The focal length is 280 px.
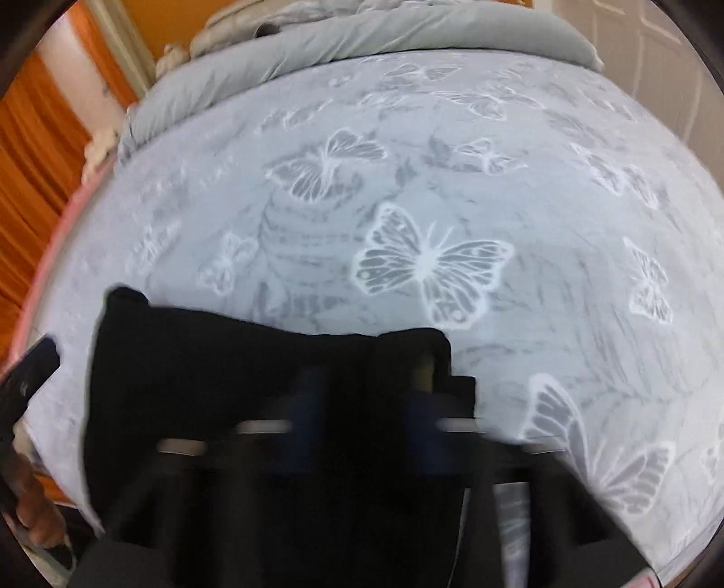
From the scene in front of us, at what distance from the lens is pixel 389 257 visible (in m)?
0.200

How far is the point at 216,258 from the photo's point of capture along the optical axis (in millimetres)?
247

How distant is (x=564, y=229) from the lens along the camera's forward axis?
0.176 metres

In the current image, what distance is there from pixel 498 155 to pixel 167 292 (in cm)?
37.1

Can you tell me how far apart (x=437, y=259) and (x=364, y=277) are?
0.053m

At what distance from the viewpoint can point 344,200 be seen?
0.240 meters

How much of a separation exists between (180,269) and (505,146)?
0.372 m

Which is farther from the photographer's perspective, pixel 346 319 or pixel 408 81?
pixel 408 81

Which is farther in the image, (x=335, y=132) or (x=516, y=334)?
(x=335, y=132)

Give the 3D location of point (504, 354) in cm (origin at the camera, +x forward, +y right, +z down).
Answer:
(15.1, 8.4, 2.9)

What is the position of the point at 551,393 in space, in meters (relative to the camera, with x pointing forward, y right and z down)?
(0.132, 0.110, 0.052)

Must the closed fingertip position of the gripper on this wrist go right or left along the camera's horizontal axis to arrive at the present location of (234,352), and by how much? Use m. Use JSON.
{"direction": "left", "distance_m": 0.074}

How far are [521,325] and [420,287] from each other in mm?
71

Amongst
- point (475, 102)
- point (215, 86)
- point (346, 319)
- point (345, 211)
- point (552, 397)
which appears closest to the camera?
point (552, 397)

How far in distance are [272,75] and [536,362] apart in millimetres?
917

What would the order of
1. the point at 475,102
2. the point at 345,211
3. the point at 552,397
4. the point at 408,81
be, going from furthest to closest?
the point at 408,81 → the point at 475,102 → the point at 345,211 → the point at 552,397

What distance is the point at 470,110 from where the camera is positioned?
11.12 inches

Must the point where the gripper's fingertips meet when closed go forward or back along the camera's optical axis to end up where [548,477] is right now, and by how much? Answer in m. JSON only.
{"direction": "back", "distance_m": 0.076}

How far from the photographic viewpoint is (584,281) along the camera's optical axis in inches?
6.10

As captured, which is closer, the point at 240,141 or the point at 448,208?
the point at 448,208

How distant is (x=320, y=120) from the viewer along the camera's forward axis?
340mm

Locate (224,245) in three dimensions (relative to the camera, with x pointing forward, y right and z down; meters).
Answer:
(0.252, -0.139, -0.059)

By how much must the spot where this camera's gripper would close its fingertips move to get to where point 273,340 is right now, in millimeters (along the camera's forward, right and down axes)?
(18, -50, -17)

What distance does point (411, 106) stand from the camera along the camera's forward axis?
0.311m

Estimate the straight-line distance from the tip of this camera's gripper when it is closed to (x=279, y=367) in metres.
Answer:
0.046

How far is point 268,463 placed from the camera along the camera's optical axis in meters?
0.062

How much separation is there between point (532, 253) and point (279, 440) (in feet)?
0.640
